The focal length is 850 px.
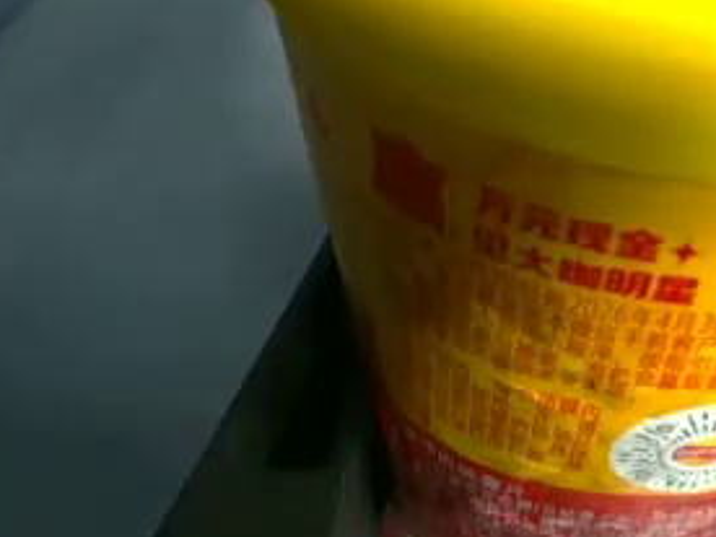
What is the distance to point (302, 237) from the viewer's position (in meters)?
0.30

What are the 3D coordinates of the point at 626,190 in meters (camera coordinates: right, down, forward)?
(0.016, -0.005, 0.048)

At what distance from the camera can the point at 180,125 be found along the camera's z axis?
13.09 inches

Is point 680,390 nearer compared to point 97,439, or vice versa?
point 680,390

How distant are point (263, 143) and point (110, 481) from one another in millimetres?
132

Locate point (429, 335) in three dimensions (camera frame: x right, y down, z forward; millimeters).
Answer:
(6, 5, 67)

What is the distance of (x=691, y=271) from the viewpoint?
0.05 meters

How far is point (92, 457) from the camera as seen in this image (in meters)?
0.26

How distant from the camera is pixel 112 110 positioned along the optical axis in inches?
13.36

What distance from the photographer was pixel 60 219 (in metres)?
0.31

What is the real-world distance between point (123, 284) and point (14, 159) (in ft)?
0.23

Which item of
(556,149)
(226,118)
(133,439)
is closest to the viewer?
(556,149)

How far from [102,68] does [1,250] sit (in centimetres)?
9.1

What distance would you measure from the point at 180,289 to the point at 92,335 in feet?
0.10

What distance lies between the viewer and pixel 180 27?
369mm

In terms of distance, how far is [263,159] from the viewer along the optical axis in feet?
1.05

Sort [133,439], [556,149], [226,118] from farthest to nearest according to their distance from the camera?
1. [226,118]
2. [133,439]
3. [556,149]

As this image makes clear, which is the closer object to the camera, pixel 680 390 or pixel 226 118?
pixel 680 390

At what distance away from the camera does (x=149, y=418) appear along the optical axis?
0.26 meters

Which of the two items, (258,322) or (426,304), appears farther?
(258,322)

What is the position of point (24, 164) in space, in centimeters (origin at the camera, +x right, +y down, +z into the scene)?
(-11.4, -3.6, 32.2)

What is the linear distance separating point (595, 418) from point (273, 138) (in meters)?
0.27

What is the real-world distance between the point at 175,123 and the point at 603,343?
0.29 meters
